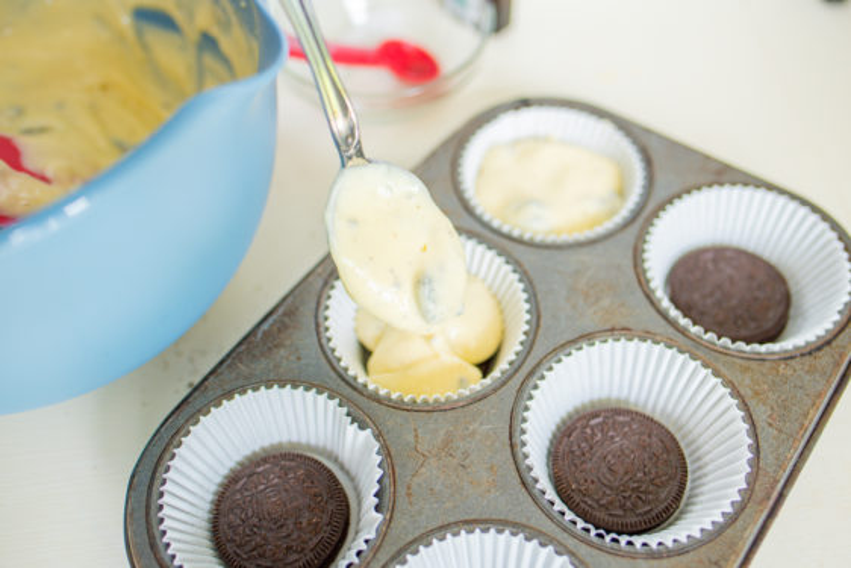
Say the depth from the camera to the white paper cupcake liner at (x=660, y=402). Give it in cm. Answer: 36.9cm.
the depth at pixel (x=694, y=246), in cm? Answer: Pixel (x=694, y=246) sits about 40.7cm away.
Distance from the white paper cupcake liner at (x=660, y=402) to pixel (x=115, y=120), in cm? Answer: Roughly 21.4cm in a straight line.
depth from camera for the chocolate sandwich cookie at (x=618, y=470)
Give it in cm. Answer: Somewhere near 35.3cm.
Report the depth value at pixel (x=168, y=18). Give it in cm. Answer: Pixel (x=168, y=18) sits about 38.5cm away.
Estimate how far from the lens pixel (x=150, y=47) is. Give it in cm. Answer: 39.8cm.
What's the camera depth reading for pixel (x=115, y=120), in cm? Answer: Its depth is about 40.2cm.
